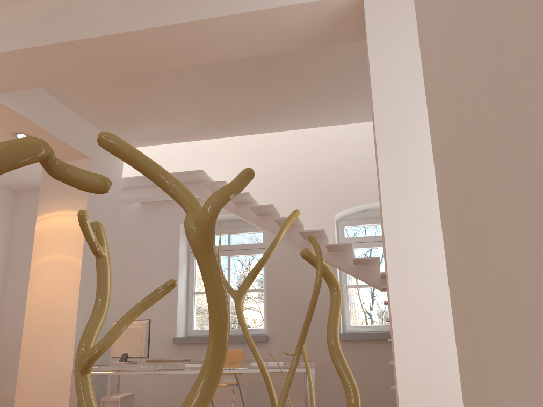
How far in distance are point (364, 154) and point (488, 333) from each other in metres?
6.68

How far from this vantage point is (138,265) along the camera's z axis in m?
7.09

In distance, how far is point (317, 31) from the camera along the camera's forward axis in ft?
10.8

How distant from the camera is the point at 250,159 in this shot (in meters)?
7.16

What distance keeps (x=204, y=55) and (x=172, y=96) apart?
1503 millimetres

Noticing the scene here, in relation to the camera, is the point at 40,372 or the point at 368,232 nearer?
the point at 40,372

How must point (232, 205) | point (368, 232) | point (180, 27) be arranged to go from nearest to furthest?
point (180, 27) → point (232, 205) → point (368, 232)

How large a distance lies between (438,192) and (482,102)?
0.63 ft

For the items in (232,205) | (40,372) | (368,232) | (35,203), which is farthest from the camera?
(368,232)

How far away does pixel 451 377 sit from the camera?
7.45ft

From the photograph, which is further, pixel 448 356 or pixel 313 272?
pixel 313 272

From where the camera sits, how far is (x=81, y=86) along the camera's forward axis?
471 cm

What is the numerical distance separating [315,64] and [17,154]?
4382 mm

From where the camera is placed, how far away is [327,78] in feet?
15.3

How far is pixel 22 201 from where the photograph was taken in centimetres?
785

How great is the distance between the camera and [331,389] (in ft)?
19.9

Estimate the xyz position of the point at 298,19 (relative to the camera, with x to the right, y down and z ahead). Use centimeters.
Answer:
(18, -123, 316)

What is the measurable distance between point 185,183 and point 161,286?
620cm

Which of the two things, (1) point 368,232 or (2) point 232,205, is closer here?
(2) point 232,205

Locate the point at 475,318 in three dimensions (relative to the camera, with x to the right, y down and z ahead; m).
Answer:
(0.13, 0.08, 0.31)

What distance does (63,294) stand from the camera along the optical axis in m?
5.10

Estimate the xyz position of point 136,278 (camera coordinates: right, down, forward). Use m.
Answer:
(-1.99, 1.11, 7.05)

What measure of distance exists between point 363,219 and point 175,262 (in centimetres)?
281
